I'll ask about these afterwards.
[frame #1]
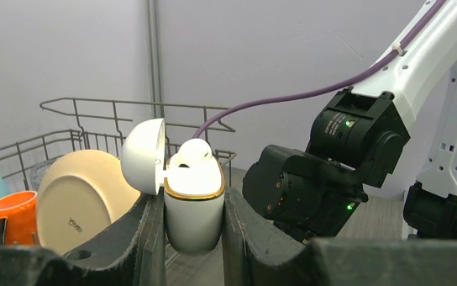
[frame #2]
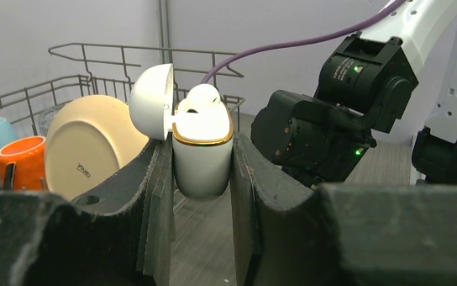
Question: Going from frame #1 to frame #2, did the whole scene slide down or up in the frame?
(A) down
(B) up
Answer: B

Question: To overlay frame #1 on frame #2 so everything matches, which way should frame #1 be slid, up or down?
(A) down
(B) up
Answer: B

